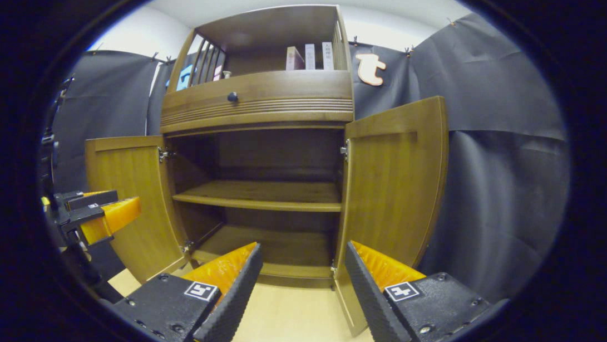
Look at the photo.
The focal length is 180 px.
Prompt: Say the depth of the bottom board @ (x=274, y=249). No need to be exact.
Response: 21 in

Prompt: Say the depth of the shoe cabinet @ (x=260, y=102). No need to be exact.
Response: 12 in

Prompt: Say the depth of the point at (x=397, y=252). No need to be exact.
Response: 5 in

Prompt: Say the depth of the point at (x=403, y=198). No need to be exact.
Response: 6 in

Prompt: Say the depth of the point at (x=197, y=181). No need to be exact.
Response: 20 in

